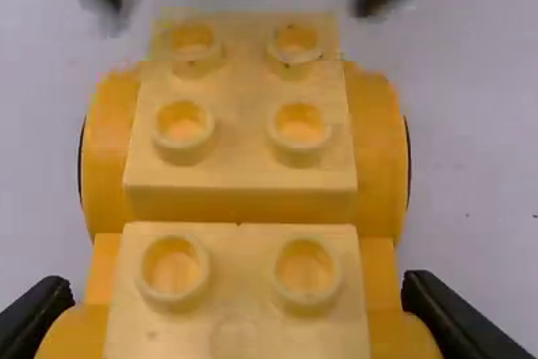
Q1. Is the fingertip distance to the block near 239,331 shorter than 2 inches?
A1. Yes.

